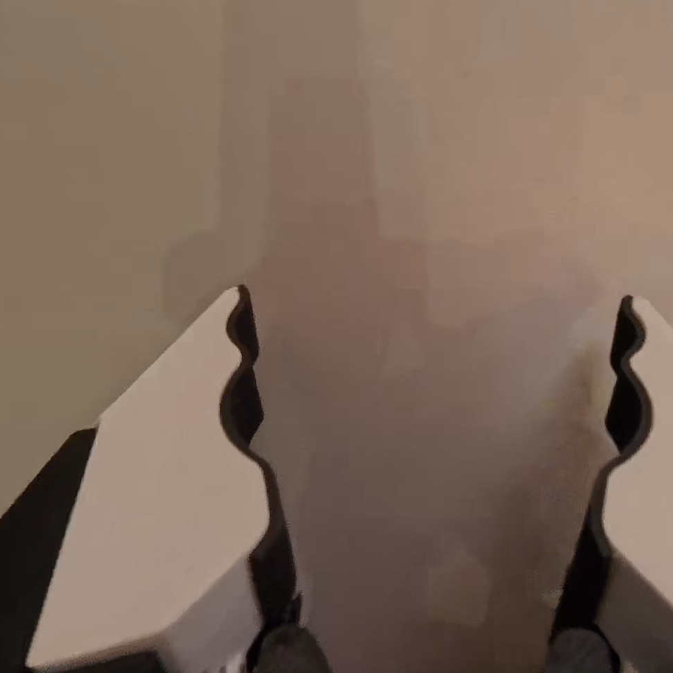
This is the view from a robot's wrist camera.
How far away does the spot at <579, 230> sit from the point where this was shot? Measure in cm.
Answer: about 16.2 cm
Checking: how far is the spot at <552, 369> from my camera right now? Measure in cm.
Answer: about 15.0 cm
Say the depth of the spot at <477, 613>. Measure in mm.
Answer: about 134 mm
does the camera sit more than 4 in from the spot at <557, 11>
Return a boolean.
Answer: true
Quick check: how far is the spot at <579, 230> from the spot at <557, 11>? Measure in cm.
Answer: about 8.9 cm
